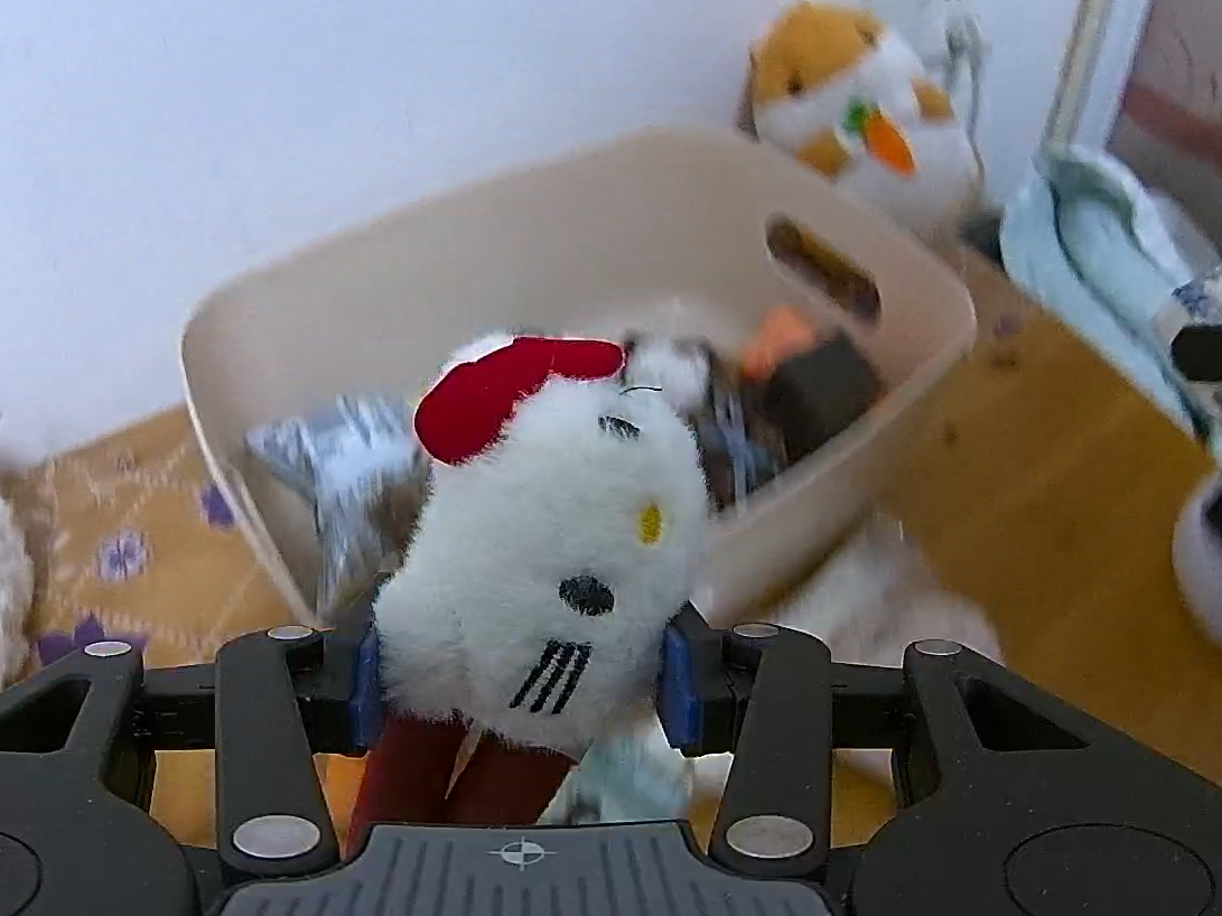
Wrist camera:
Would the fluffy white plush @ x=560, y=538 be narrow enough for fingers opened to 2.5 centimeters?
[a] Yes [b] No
b

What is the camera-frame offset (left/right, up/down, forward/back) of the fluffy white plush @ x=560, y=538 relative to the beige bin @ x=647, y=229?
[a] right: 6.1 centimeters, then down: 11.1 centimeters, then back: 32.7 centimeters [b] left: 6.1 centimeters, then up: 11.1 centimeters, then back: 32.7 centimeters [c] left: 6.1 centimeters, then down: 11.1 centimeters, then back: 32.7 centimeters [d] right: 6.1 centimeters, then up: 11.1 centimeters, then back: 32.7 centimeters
c

